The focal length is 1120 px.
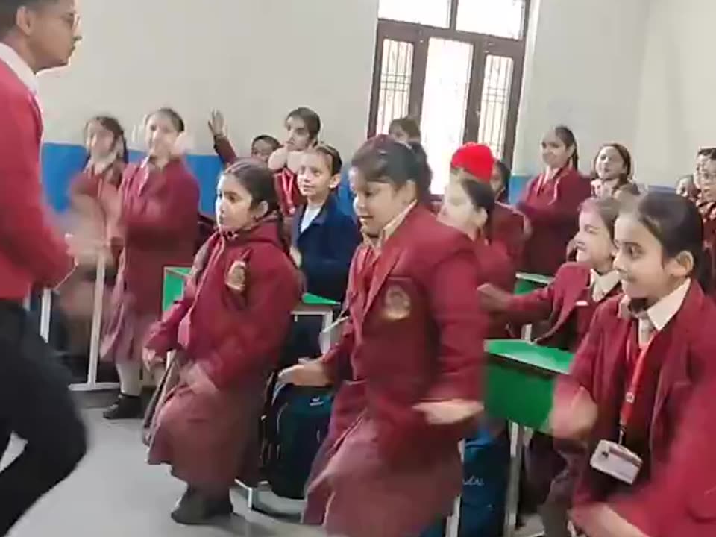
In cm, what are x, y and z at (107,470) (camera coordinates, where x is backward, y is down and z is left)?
(-401, 73, 90)

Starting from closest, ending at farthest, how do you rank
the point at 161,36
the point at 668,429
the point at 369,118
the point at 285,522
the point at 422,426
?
the point at 668,429 → the point at 422,426 → the point at 285,522 → the point at 161,36 → the point at 369,118

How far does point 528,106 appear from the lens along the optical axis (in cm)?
766

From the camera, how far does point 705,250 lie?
2.20 meters

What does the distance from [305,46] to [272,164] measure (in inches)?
51.2

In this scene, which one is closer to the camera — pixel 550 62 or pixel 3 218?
pixel 3 218

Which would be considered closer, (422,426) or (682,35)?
(422,426)

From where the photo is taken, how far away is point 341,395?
2.63 m

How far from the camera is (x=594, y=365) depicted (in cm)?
225

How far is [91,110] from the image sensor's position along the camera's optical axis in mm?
5599

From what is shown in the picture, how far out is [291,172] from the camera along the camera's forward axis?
5181 mm

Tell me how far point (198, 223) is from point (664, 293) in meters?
3.12

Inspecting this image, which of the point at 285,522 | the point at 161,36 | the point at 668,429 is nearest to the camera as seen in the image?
the point at 668,429

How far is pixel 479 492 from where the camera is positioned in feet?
11.3

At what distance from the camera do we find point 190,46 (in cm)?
596

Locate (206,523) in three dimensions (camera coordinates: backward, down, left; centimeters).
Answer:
(-356, 81, 48)

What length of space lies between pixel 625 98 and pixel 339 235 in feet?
14.8

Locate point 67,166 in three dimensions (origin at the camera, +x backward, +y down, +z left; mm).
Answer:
(-5497, -502, 1433)

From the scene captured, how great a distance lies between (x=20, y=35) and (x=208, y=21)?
3816 millimetres

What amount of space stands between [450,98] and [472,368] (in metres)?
5.40

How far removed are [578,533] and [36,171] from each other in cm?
130

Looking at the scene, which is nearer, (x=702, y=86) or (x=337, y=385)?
(x=337, y=385)

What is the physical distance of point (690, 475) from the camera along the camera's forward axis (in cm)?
192
